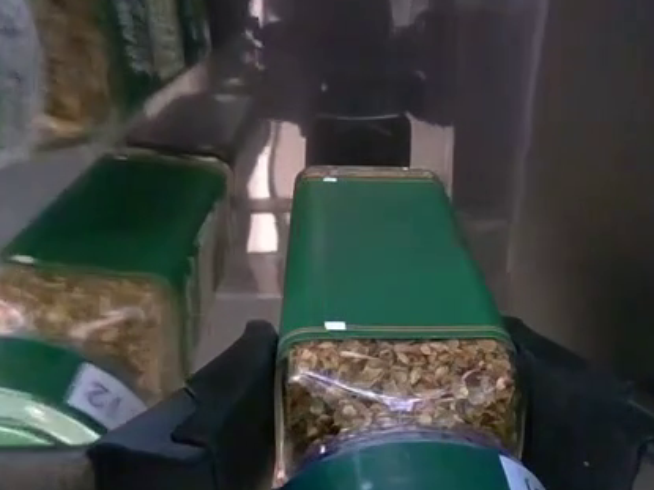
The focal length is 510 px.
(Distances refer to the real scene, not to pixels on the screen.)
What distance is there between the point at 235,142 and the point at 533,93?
100 millimetres

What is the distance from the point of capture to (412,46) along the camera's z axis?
0.522 feet

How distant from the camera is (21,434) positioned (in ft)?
0.293

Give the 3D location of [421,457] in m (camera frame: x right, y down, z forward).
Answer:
(0.012, 0.028, 0.066)

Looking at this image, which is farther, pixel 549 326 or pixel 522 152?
pixel 549 326

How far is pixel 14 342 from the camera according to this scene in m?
0.096

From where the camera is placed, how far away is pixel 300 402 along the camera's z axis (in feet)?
0.257

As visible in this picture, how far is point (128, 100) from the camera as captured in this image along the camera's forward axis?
9.5 centimetres

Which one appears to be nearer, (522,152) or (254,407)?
(254,407)

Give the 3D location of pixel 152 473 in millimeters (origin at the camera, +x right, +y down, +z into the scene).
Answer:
(-15, 19, 42)

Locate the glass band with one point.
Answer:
[399, 383]

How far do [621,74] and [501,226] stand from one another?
0.205ft

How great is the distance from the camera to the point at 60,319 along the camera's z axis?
103mm

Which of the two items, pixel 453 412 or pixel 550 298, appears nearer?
pixel 453 412

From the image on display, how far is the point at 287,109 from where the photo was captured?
0.553ft

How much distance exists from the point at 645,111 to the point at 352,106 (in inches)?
3.87

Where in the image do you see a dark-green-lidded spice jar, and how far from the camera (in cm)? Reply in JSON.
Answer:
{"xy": [380, 270], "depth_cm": 9.8}

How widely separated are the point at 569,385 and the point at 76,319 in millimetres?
91

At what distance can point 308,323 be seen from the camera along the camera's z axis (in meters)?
0.085
